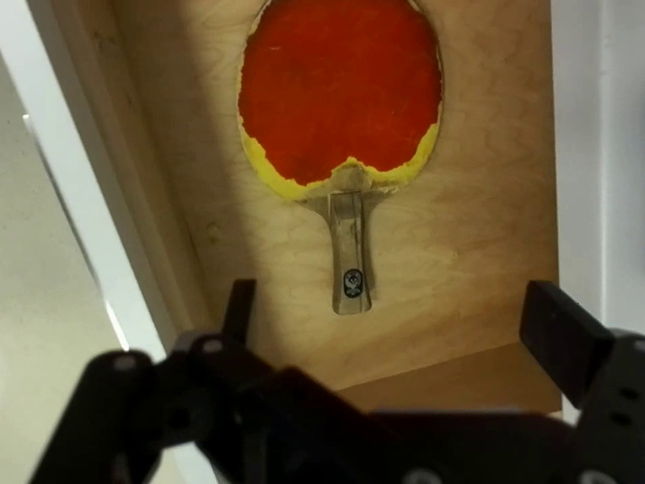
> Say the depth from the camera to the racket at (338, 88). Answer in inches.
14 in.
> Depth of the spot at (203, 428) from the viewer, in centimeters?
11 cm.
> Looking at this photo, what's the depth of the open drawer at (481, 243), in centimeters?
43 cm.
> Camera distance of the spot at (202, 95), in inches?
13 in.
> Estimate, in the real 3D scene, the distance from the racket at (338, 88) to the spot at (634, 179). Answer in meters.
0.19 m.
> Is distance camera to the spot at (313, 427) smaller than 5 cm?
No.
